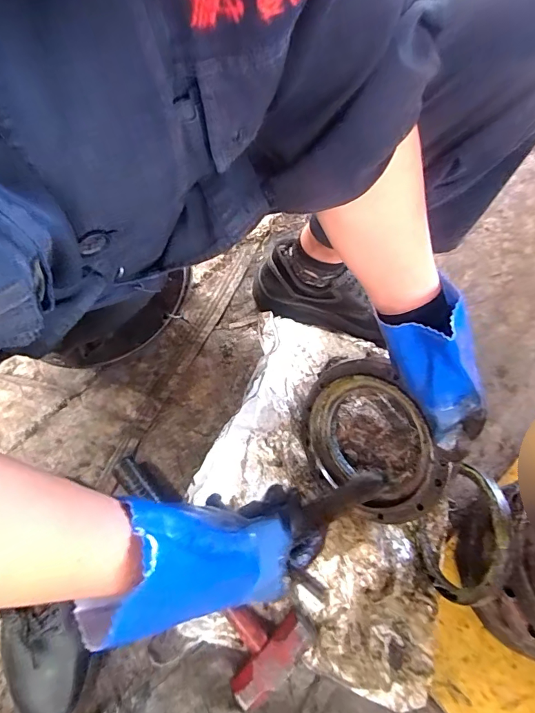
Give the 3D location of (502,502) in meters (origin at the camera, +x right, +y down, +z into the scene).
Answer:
(0.250, 0.155, 0.456)

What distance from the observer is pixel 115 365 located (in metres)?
0.654

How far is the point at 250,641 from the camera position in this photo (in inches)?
19.94

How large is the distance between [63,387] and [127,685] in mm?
393

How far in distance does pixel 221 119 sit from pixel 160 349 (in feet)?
1.555

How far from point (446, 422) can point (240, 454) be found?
27.4 centimetres

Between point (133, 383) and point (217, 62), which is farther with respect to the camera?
point (133, 383)

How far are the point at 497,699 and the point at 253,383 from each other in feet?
1.561

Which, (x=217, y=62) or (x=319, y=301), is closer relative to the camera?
(x=217, y=62)

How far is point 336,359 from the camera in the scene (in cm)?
63.4

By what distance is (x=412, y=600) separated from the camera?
52.3cm

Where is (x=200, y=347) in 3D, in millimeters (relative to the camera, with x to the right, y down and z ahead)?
(-106, -15, 673)

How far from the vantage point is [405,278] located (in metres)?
0.359

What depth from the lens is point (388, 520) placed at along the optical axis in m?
0.523

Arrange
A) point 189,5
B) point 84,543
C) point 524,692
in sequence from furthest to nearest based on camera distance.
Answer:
point 524,692 > point 84,543 > point 189,5

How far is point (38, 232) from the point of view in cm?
17.2

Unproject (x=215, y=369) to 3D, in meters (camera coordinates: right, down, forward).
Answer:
(-0.080, 0.021, 0.657)

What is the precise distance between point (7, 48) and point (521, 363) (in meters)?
0.726

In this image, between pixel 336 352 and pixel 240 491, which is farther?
pixel 336 352

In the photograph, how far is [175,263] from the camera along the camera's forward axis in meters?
0.348

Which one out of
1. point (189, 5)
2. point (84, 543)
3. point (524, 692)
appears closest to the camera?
point (189, 5)

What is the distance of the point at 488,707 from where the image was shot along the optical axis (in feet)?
1.650

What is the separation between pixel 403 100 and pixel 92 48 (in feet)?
0.576
